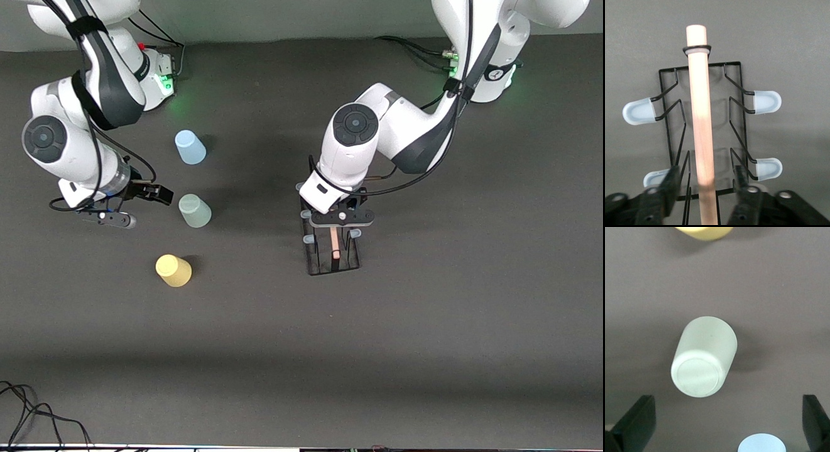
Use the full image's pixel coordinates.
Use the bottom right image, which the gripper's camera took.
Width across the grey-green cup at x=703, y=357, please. Around 61 millimetres.
